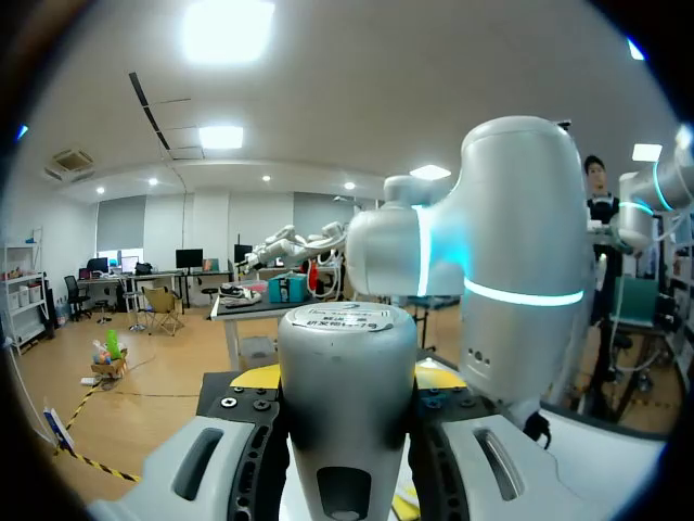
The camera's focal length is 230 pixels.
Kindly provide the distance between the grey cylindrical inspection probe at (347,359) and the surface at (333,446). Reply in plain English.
4 cm or so.
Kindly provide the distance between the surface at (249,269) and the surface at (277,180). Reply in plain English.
330 cm or so.
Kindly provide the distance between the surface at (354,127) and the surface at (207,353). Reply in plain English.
324 cm or so.
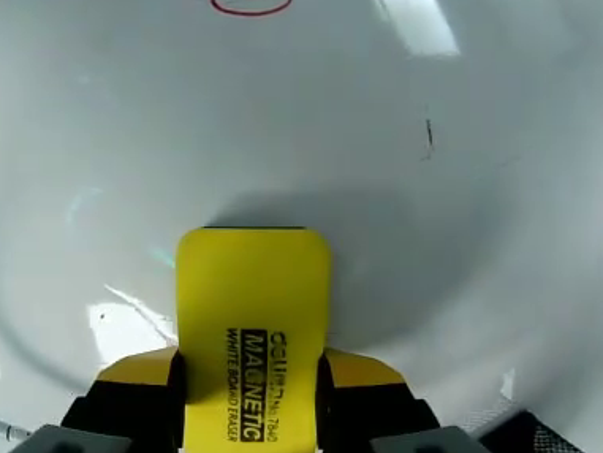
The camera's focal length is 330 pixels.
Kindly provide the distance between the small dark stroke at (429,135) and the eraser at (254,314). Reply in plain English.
10 cm or so.
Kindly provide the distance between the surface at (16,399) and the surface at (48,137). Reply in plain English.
15 cm or so.
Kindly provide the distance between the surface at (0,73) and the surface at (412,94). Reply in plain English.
22 cm or so.
